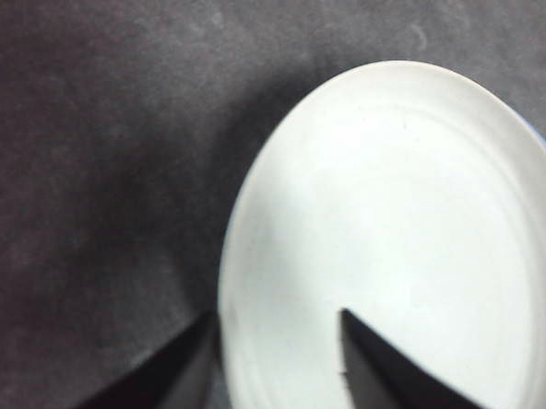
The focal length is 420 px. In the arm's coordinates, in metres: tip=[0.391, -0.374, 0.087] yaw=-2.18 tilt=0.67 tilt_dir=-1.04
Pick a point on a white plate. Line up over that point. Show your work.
White plate: at (402, 202)
Where the gripper would land: (253, 323)
Error right in the picture ≈ 0.075 m
Error up in the picture ≈ 0.056 m
Picture right, in the arm's axes = (cos(yaw), sin(yaw)) = (cos(-2.18), sin(-2.18)) = (-0.572, -0.820)
Picture up, in the arm's axes = (-sin(yaw), cos(yaw)) = (0.820, -0.572)
Move = error right × picture right + error up × picture up = 0.075 × (-0.572, -0.820) + 0.056 × (0.820, -0.572) = (0.003, -0.094) m
New position = tip + move = (0.391, -0.374) + (0.003, -0.094) = (0.394, -0.468) m
Length of the move = √(0.003² + (-0.094)²) = 0.094 m
Lined up before the move (within 0.02 m)? 0.094 ≥ 0.02, so no
